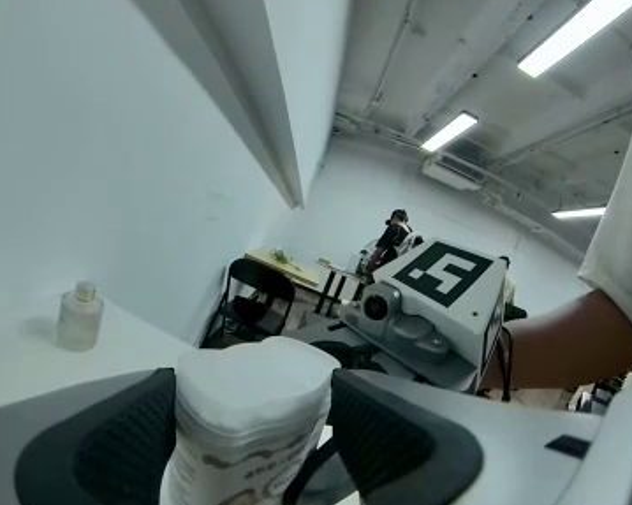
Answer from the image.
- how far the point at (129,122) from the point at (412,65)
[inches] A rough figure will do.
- Estimated: 133 in.
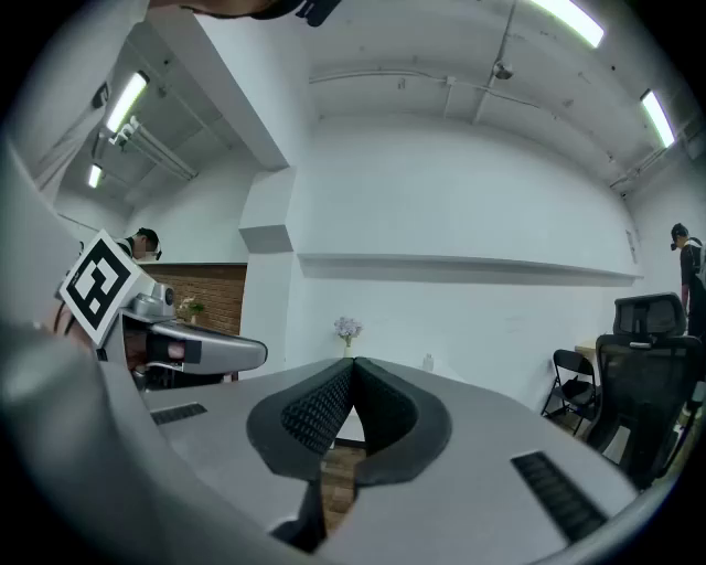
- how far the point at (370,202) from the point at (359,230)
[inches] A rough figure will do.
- Estimated: 9 in.
